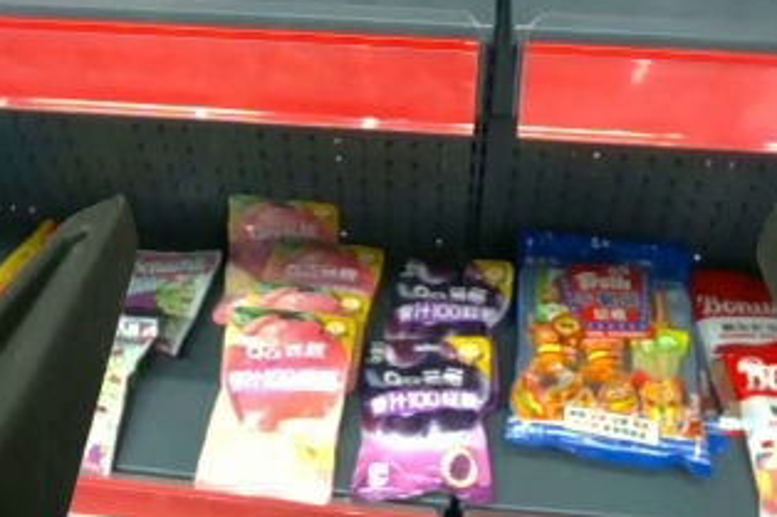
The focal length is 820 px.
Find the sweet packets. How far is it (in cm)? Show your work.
Pixel: (431, 389)
Endpoints: (365, 374), (498, 387)
Apparent span = √((498 - 365)² + (387 - 374)²) = 134 px
Actual span ≈ 11.3 cm
Distance from the camera = focal length · actual span / apparent span = 820 · 11.3 / 134 = 69.1 cm
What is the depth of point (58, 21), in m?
0.37
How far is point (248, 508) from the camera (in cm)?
64.1
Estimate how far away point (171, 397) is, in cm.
70.0
